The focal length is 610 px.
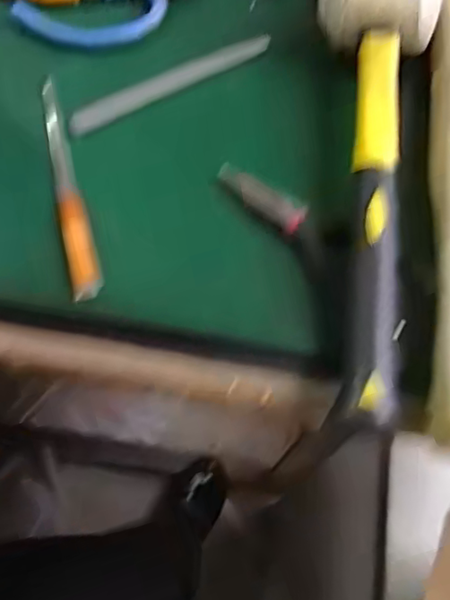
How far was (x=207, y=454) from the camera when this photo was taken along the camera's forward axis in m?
1.012

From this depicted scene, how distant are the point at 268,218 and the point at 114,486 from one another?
792 mm

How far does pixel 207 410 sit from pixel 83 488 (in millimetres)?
256

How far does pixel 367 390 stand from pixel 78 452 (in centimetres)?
84.9

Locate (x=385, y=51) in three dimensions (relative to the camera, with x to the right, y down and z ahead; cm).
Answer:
(9.0, -13.8, 35.6)

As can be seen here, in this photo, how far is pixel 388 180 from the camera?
1.055ft

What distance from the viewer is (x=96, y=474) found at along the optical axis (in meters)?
1.014

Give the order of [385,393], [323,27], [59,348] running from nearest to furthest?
[385,393] < [59,348] < [323,27]

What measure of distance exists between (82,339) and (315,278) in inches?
4.92

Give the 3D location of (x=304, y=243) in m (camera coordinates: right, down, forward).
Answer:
(0.042, -0.029, 0.328)

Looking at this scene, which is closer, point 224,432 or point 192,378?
point 192,378

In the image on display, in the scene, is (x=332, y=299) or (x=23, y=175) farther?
(x=23, y=175)

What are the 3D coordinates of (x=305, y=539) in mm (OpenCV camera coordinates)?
(120, 362, 898)

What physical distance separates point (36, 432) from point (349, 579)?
1.843 ft

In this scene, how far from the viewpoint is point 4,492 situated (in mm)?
995

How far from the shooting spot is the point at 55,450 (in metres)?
1.022

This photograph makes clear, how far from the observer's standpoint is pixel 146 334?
0.990 feet

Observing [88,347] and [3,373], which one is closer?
[88,347]

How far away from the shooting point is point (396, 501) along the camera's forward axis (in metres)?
0.441

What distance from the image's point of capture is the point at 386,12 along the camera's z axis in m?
0.366

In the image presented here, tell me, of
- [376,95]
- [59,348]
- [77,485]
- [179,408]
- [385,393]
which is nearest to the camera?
[385,393]

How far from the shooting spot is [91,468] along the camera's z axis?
1016 mm

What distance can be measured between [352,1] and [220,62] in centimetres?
8.3
